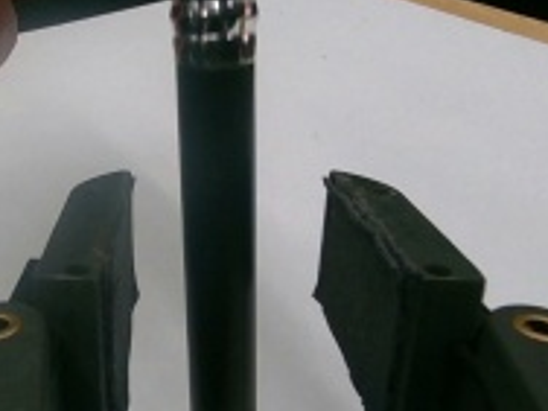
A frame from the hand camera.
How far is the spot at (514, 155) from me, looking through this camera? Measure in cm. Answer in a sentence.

The spot at (514, 155) sits about 32.6 cm away.

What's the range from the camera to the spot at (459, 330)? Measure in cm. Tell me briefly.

Somewhere near 7.3 cm.

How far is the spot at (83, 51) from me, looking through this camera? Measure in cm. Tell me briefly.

Close to 41.3 cm.

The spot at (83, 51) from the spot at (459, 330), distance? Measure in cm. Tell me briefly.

Estimated: 38.9 cm.

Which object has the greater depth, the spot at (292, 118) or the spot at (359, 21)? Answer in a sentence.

That's the spot at (359, 21).

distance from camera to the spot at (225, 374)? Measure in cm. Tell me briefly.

Roughly 9.4 cm.

